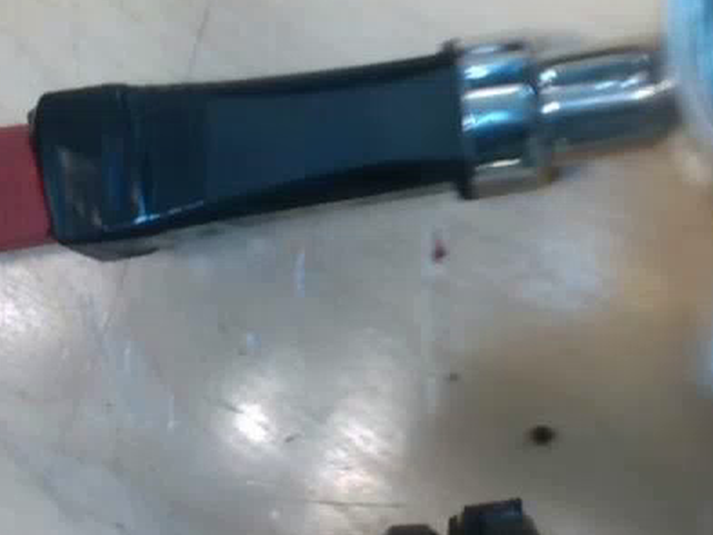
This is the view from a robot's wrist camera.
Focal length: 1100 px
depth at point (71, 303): 0.218 m.
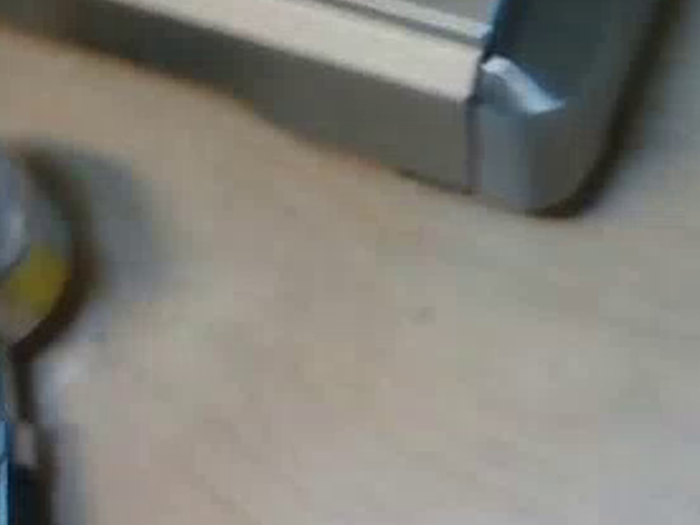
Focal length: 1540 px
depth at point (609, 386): 0.369 m.
